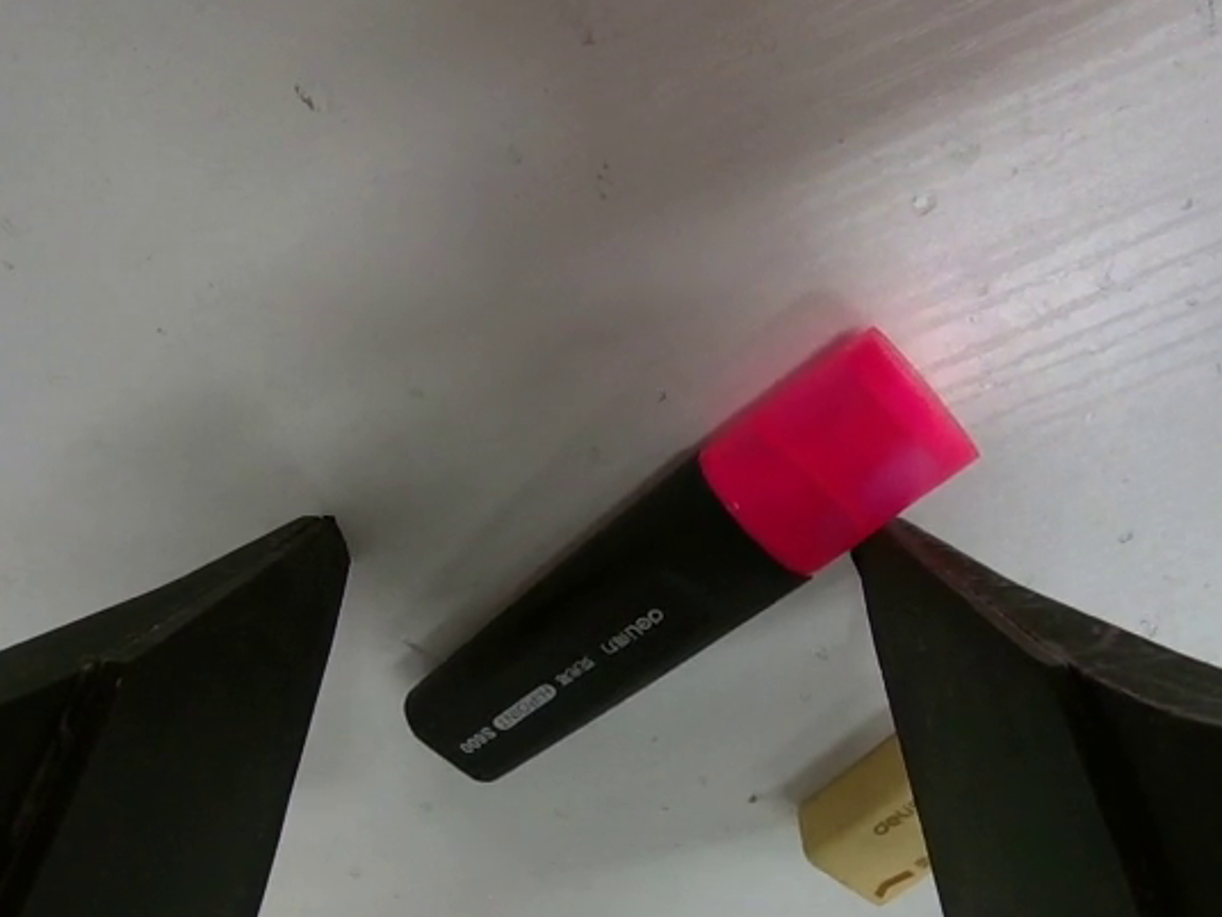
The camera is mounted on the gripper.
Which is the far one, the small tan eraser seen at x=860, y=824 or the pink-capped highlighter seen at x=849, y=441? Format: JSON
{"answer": "small tan eraser"}
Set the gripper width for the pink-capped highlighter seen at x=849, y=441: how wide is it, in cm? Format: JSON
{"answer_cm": 2.6}
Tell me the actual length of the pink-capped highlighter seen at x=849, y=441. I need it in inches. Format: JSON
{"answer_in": 4.0}
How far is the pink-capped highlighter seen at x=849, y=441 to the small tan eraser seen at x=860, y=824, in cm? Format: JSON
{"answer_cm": 8.0}
